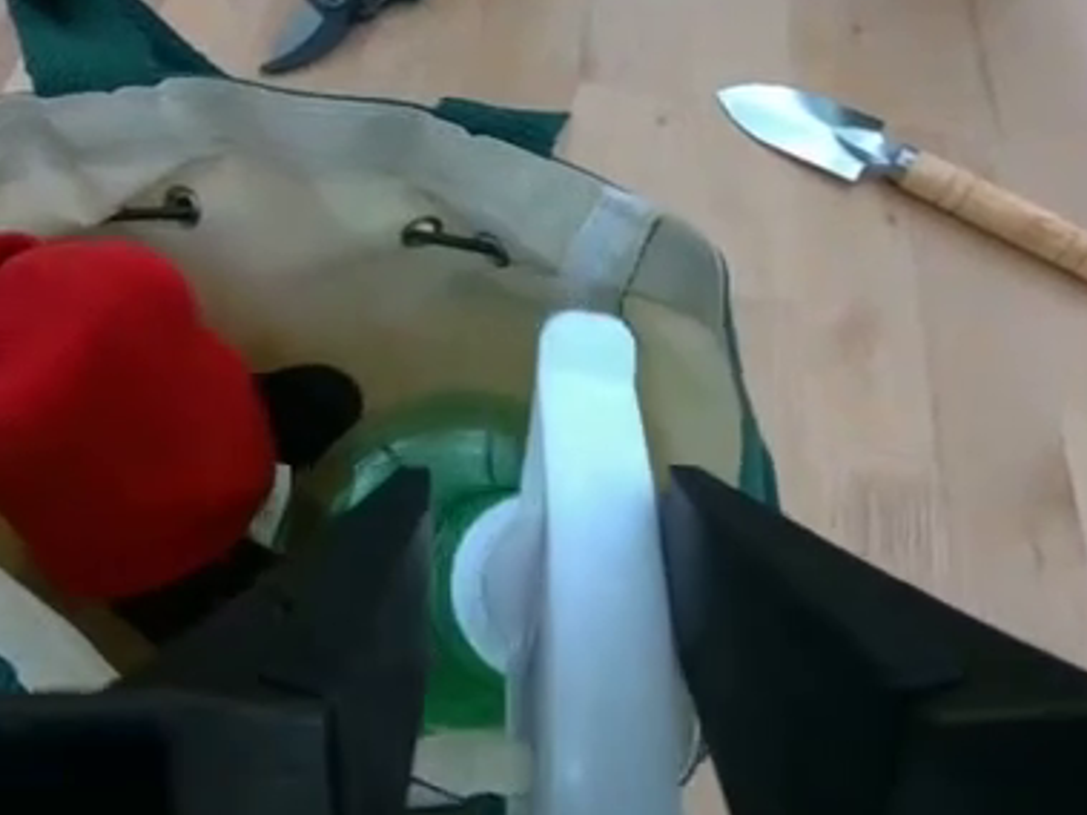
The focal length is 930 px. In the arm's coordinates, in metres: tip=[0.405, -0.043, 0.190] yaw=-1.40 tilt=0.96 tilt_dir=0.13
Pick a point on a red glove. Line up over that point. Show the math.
Red glove: at (76, 411)
Where the gripper would land: (542, 500)
Offset right in the image ≈ -0.078 m
Offset up in the image ≈ 0.040 m
Image right, in the arm's axes = (cos(yaw), sin(yaw)) = (cos(-1.40), sin(-1.40)) = (0.170, -0.985)
Image up, in the arm's axes = (-sin(yaw), cos(yaw)) = (0.985, 0.170)
Move = offset right · image right + offset up · image up = -0.078 · (0.170, -0.985) + 0.040 · (0.985, 0.170) = (0.026, 0.084) m
New position = tip + move = (0.405, -0.043) + (0.026, 0.084) = (0.431, 0.041) m
Length of the move = √(0.026² + 0.084²) = 0.088 m
Lined up before the move (within 0.02 m)? 0.088 ≥ 0.02, so no
